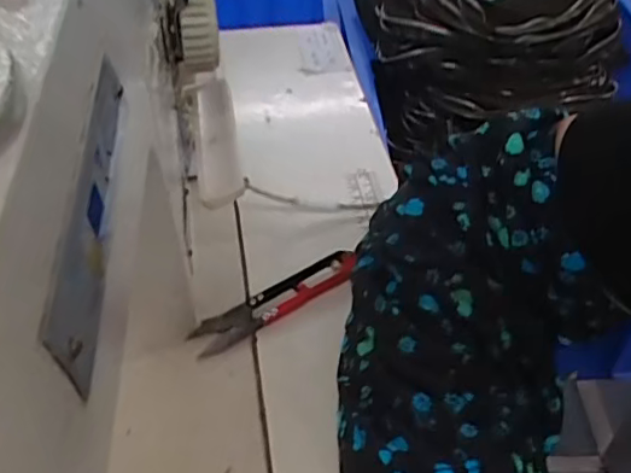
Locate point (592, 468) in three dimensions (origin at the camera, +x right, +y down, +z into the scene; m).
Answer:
(0.396, 0.331, 0.963)

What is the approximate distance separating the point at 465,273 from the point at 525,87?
547mm

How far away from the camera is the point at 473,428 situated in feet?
0.829

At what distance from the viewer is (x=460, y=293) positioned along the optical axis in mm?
295

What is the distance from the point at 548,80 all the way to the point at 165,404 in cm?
61.8

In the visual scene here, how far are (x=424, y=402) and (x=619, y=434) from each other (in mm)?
820

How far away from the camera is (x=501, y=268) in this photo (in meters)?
0.302

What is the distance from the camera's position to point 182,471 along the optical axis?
31.8 cm

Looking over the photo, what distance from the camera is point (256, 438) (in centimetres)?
32.9

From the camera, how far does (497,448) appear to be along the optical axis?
25.5 centimetres

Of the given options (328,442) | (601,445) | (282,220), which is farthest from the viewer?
(601,445)

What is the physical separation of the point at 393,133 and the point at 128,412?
49.9cm

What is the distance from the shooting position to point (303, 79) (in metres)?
0.592

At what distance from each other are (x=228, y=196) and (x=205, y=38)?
0.080 m

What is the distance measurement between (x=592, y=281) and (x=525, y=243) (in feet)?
0.124

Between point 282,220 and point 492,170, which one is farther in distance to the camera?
point 282,220

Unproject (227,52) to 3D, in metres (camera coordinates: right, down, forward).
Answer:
(-0.082, -0.171, 0.627)

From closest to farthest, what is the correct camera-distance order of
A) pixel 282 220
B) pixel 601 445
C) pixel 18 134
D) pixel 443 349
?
pixel 18 134, pixel 443 349, pixel 282 220, pixel 601 445

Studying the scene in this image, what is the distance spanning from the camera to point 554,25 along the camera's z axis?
30.66 inches

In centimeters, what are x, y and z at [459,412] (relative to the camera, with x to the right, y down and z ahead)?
(5.5, 6.7, 25.9)

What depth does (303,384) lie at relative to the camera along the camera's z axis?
0.341 m

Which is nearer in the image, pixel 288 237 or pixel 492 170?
pixel 492 170

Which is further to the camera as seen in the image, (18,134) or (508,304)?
(508,304)
